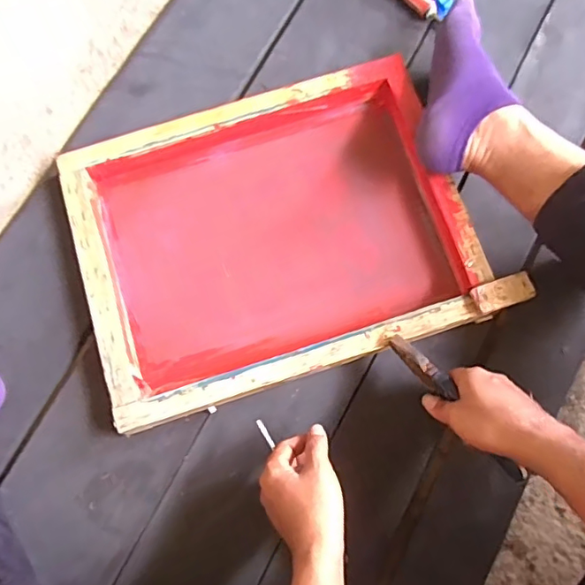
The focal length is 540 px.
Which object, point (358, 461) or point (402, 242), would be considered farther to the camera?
point (402, 242)

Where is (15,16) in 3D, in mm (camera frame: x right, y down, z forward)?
(-393, -390, 813)

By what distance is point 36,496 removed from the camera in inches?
23.66

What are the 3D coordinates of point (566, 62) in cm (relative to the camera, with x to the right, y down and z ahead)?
(36.0, -29.9, 72.2)

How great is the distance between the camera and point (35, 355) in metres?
0.651

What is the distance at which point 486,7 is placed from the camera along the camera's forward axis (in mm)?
781

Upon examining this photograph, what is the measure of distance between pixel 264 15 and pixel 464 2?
266mm

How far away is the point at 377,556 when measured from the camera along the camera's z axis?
578 mm

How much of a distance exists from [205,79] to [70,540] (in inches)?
23.38

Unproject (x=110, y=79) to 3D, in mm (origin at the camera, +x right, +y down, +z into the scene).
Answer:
(-250, -292, 780)

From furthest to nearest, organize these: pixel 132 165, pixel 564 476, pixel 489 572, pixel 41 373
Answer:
pixel 132 165 → pixel 41 373 → pixel 489 572 → pixel 564 476

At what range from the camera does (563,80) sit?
0.718 metres

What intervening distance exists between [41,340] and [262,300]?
0.879 feet

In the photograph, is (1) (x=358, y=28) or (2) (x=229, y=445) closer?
(2) (x=229, y=445)

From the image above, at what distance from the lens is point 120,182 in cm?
70.8

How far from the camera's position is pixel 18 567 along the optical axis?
21.36 inches

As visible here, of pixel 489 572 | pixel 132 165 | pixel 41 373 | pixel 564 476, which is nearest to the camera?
pixel 564 476

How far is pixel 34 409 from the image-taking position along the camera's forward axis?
635mm

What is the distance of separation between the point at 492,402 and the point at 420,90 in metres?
0.446

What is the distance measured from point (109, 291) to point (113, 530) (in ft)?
0.892

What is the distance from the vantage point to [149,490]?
0.608m

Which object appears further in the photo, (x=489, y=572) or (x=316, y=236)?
(x=316, y=236)

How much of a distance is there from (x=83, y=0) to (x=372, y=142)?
47.6 centimetres
